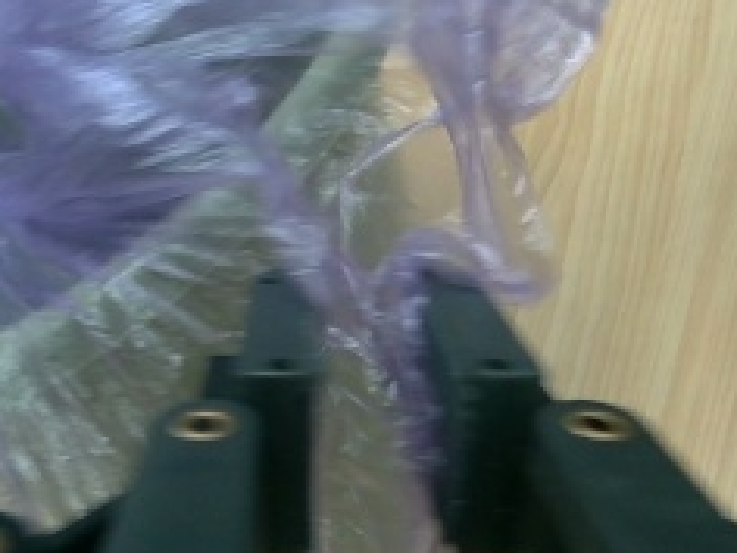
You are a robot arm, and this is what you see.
<question>The point at (601, 85) closer than the point at (654, 276)?</question>
<answer>No</answer>
<question>The point at (713, 276) closer than the point at (732, 470)?</question>
<answer>No</answer>
<question>The point at (551, 167) closer than the point at (529, 329)?</question>
<answer>No</answer>
